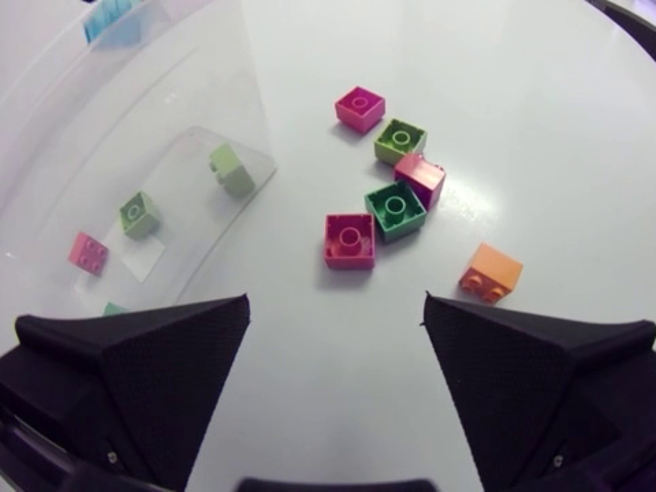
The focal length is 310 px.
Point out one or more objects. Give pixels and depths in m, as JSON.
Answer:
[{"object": "red brick", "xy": [349, 241], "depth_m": 0.208}, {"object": "orange brick", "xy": [491, 272], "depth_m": 0.165}, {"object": "dark green brick", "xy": [391, 211], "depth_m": 0.214}]

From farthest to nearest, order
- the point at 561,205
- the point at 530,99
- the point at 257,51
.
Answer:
the point at 257,51 → the point at 530,99 → the point at 561,205

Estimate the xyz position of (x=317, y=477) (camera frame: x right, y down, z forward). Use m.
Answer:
(-0.008, 0.151, 0.161)

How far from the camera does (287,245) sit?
0.227 metres

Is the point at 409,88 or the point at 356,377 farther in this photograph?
the point at 409,88

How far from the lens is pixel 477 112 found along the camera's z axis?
24.8cm

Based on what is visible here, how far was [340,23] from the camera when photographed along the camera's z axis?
0.343 m

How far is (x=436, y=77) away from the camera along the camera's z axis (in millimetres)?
274

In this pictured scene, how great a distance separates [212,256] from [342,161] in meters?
0.130

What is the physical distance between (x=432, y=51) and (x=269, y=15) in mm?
271

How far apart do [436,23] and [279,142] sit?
28.2cm

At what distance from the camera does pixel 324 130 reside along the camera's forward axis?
26.5 centimetres

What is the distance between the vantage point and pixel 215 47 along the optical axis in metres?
0.131

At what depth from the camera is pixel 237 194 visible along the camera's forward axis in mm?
228

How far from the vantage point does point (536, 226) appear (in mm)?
200

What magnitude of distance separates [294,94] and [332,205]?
0.143 metres

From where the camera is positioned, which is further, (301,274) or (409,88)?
(409,88)

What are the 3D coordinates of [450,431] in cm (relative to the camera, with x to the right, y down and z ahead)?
(7.6, 11.9, 16.0)
